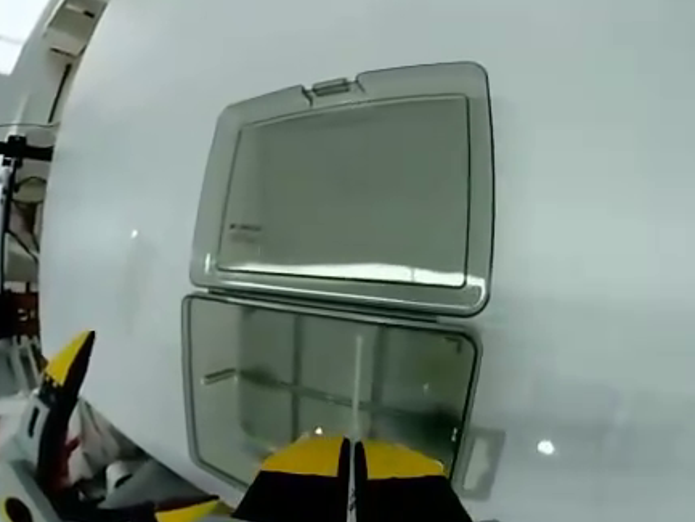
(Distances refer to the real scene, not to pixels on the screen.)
**Question:** Measure how far the spot at (220, 15) and the spot at (304, 471) are from each other. No need to be exact.
**Answer:** That's roughly 15 in.

**Question:** Between the spot at (474, 418) and the spot at (472, 182), how far is it? No need to be exact.
**Answer:** It comes to 5 in.

**Question:** For this image, determine the depth of the spot at (472, 182). No need to be exact.
**Answer:** It's roughly 5 in from the lens.

**Question:** How far is the spot at (288, 346) from me, looking through this camera? No need to be exact.
**Answer:** 8 in from the camera.

**Question:** Give me the depth of the spot at (589, 498). No need to be exact.
**Answer:** Somewhere near 5 in.

**Question:** Can you tell how far the spot at (467, 172) is from the camera? No need to be exact.
**Answer:** It's roughly 5 in from the lens.

